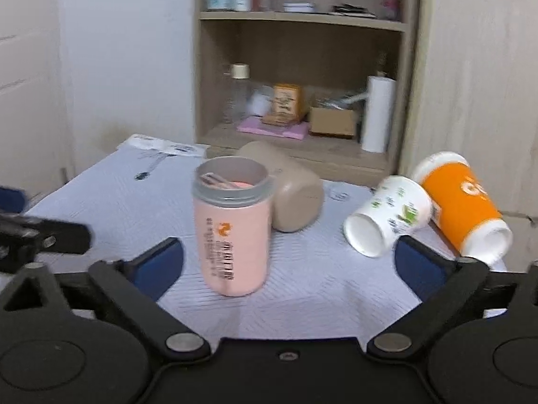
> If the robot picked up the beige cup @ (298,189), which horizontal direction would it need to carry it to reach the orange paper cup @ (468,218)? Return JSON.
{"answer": "right"}
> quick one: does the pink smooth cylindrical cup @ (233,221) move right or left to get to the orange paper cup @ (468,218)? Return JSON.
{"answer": "right"}
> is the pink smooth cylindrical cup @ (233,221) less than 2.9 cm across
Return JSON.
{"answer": false}
